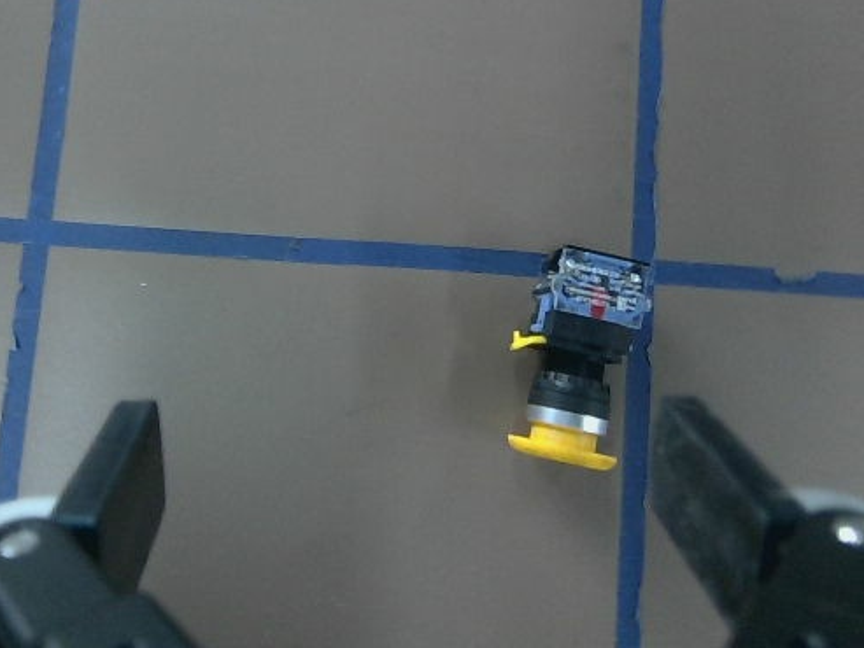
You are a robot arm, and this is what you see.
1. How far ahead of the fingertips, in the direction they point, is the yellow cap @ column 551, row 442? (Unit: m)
roughly 0.121m
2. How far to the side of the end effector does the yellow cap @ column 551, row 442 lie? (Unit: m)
0.059m right
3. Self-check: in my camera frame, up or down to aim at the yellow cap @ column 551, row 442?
down
